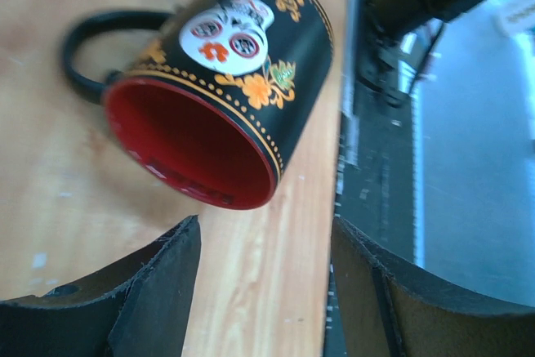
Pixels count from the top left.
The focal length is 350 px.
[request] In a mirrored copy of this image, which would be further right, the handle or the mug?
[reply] the handle
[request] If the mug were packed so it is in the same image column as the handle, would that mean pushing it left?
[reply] yes
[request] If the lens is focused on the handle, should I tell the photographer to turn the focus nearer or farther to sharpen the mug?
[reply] nearer
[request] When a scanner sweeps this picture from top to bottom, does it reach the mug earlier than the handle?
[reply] no
